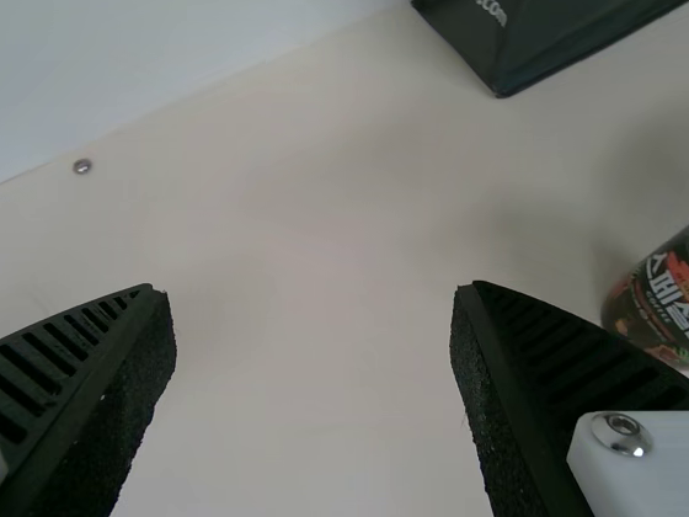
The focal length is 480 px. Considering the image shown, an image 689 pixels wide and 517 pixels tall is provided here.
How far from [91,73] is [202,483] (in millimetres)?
291

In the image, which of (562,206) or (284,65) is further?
(284,65)

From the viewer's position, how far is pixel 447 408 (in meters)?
0.299

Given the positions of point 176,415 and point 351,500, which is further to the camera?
point 176,415

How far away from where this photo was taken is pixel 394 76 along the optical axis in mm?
398

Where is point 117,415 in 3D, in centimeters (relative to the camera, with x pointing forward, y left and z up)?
(8.8, 4.2, -2.9)

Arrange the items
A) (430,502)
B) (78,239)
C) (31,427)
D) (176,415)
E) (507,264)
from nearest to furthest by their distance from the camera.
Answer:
1. (31,427)
2. (430,502)
3. (176,415)
4. (507,264)
5. (78,239)

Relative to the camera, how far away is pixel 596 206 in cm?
34.6

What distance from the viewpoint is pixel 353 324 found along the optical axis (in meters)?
0.322

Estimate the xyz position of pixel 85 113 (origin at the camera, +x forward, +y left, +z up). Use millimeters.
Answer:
(364, 199, 111)

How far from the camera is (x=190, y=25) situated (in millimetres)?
350

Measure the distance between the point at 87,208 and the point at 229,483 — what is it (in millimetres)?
228

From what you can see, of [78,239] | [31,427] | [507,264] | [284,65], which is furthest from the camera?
[284,65]

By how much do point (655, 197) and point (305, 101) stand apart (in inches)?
10.87

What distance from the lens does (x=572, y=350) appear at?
0.090 m

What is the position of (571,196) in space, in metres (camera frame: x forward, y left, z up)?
(0.350, -0.167, 0.046)

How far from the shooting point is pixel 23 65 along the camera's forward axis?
1.033 feet

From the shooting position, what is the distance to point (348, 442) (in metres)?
0.295

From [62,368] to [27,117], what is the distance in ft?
1.100

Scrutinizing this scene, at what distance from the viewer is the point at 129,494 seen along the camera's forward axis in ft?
0.947

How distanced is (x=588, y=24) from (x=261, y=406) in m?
0.371

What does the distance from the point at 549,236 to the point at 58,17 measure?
35.8cm
